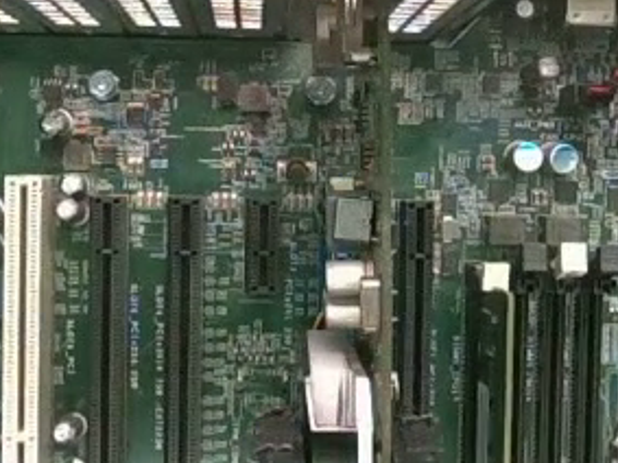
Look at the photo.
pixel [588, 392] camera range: 24 cm
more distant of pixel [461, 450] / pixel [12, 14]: pixel [461, 450]
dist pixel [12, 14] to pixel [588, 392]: 18 cm
